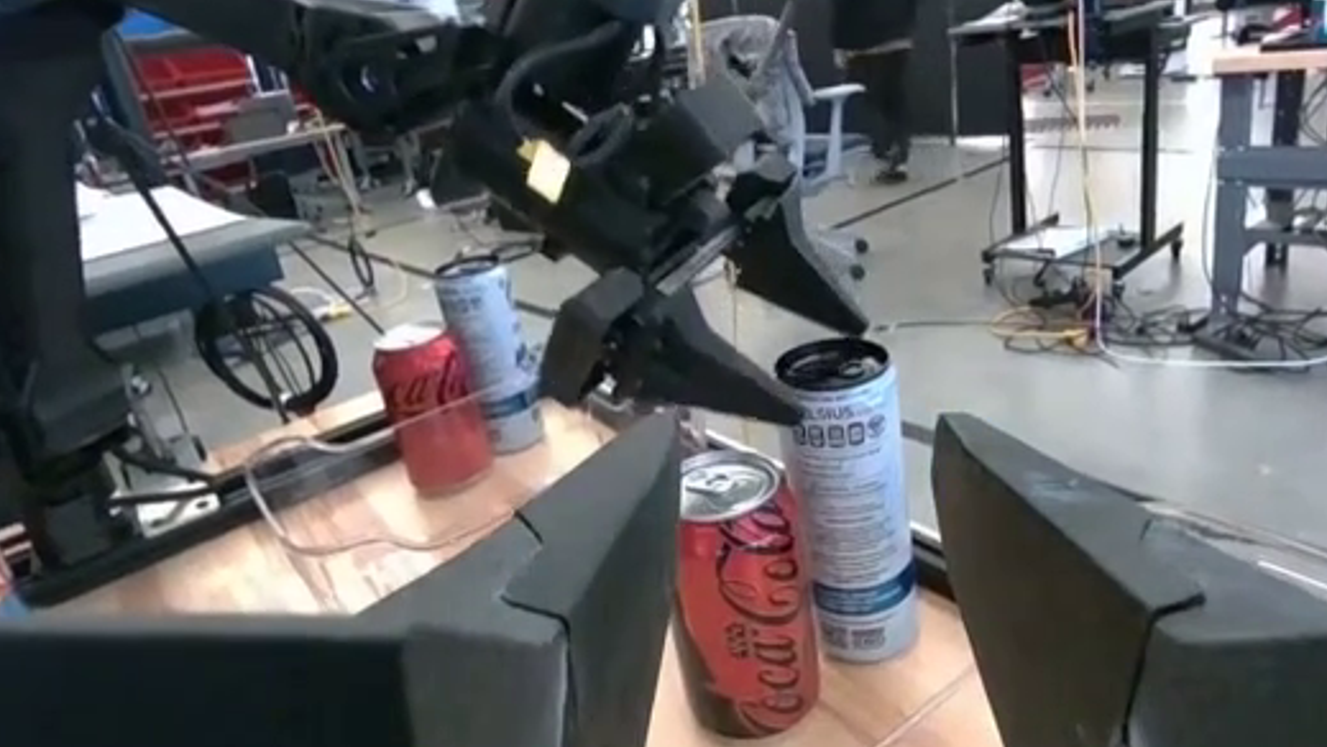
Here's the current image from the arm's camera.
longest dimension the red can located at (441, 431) 128 millimeters.
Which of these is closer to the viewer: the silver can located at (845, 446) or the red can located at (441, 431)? The silver can.
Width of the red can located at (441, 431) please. 58 millimeters.
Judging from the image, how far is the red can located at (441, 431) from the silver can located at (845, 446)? 361 millimeters.
